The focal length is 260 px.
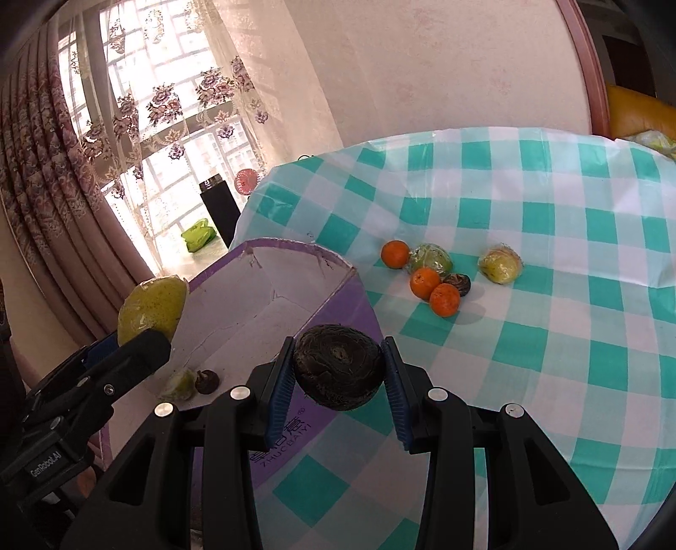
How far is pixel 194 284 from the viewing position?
14.05 inches

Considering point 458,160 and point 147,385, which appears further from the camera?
point 458,160

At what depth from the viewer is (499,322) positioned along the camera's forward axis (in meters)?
0.26

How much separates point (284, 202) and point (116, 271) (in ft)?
1.96

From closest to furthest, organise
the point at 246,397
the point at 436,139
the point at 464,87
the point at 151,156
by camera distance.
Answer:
the point at 246,397 < the point at 436,139 < the point at 464,87 < the point at 151,156

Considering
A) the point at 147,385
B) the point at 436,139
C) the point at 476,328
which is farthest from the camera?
the point at 436,139

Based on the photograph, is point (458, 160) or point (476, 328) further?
point (458, 160)

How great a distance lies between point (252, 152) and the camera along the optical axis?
120.4 cm

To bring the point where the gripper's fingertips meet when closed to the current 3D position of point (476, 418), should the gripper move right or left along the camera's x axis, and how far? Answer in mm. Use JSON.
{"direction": "right", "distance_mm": 44}

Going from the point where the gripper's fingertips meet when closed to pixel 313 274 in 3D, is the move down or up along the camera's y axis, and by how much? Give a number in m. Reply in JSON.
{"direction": "up", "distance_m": 0.045}

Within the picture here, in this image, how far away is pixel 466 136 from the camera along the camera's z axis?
391 mm

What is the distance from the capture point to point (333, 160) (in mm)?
479

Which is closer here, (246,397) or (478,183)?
(246,397)

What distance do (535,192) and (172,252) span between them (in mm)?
1223

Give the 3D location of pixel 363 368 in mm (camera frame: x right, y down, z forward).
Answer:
(10, 36, 103)

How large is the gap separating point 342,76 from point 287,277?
0.81 meters

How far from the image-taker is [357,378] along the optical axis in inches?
3.96

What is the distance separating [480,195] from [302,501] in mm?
493

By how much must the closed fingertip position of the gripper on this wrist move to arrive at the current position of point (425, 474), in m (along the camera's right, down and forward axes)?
(0.070, 0.124, 0.036)

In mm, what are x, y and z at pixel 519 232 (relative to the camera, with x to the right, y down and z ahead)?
(279, -75, 330)

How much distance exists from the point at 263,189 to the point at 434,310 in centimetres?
32.6

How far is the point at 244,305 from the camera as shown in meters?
0.41

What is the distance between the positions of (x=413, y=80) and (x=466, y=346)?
35.00 inches

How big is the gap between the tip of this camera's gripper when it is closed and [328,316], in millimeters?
70

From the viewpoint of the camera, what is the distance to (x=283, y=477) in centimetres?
20.0

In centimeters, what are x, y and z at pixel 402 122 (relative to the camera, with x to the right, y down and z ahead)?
(23.9, -60.3, 84.0)

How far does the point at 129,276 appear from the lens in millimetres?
609
